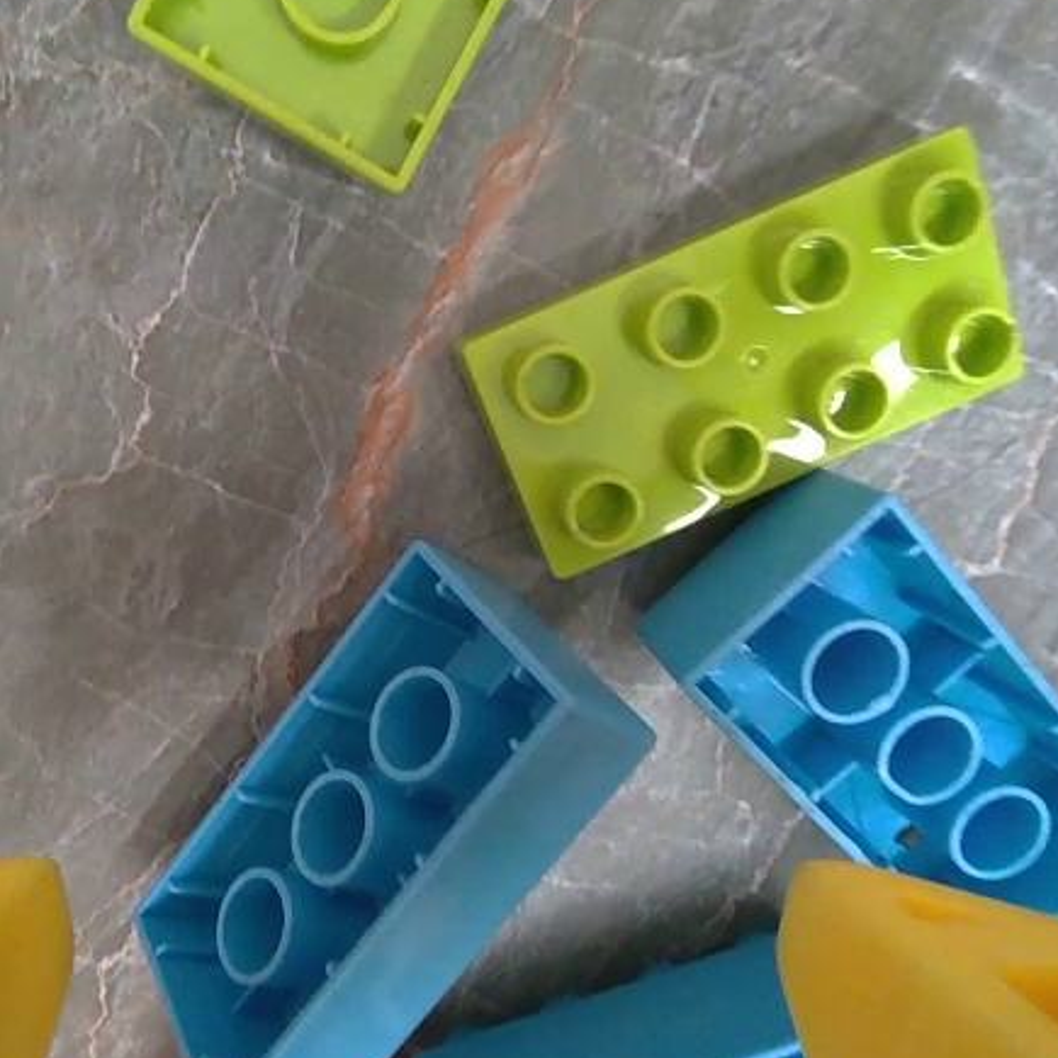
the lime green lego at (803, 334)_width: 3.1 cm.
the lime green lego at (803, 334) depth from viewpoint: 11.3 cm.
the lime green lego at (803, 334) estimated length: 6.3 cm.
